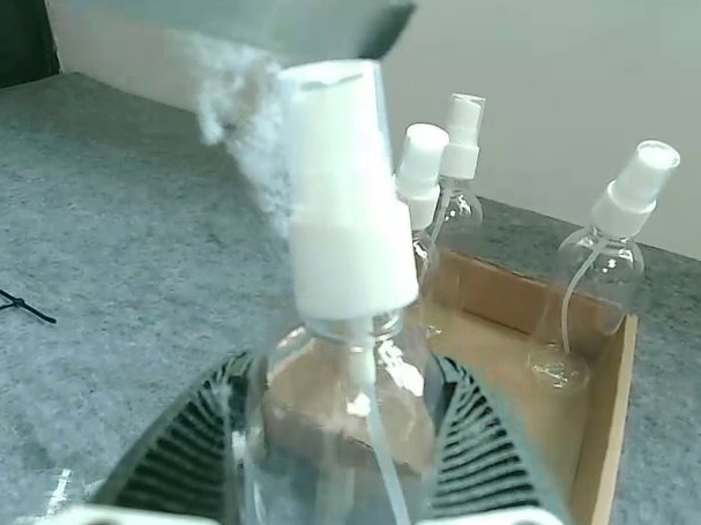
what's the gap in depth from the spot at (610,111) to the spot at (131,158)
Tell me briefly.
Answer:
Around 11.0 centimeters, I think.
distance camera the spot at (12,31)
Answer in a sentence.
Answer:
It's 61.4 centimeters away.
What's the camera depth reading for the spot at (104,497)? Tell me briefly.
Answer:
About 7.7 centimeters.
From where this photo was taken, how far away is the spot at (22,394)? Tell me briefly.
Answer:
Somewhere near 27.5 centimeters.
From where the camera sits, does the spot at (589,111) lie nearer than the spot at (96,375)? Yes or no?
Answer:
no
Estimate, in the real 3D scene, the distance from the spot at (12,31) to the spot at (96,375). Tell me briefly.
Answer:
~53.3 centimeters
